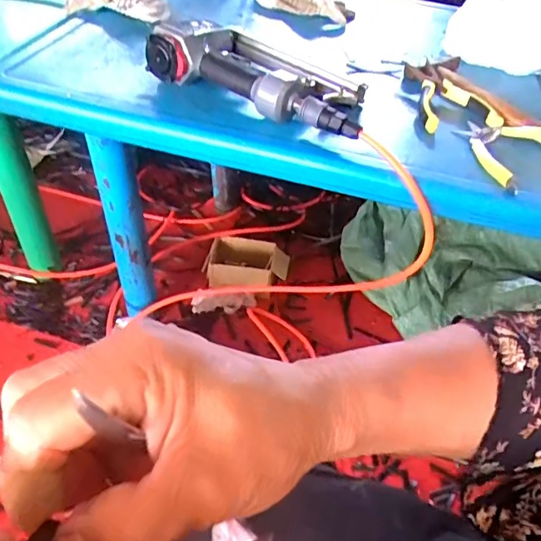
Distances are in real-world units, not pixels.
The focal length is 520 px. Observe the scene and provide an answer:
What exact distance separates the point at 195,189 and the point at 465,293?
76.7 centimetres

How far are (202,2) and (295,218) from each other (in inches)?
22.70

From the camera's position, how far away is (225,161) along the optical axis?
1.998ft

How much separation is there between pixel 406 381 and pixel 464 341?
4.3 centimetres

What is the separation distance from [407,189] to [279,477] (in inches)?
17.57

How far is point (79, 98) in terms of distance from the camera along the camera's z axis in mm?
629

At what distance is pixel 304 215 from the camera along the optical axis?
1327mm

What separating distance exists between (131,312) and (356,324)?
0.452 metres

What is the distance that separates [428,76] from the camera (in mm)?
723

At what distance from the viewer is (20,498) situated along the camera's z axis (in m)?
0.154

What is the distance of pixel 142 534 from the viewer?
0.481 ft

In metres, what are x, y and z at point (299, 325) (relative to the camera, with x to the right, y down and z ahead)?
(0.060, 0.116, 1.080)

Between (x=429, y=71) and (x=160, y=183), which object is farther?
(x=160, y=183)

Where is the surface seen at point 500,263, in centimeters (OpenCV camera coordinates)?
(46.8, -1.4, 105.1)

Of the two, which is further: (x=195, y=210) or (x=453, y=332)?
(x=195, y=210)

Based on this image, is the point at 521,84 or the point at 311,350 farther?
the point at 311,350

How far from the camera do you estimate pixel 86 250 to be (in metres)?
1.204

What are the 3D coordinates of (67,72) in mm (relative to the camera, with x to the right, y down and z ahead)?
(-271, -263, 689)

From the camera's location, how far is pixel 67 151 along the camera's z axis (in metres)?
1.459

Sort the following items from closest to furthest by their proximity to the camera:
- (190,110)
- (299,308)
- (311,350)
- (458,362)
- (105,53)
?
1. (458,362)
2. (190,110)
3. (105,53)
4. (311,350)
5. (299,308)

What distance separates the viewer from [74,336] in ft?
3.281

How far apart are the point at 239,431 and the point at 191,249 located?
1.069 m

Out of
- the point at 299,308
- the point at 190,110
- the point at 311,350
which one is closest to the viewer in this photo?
the point at 190,110
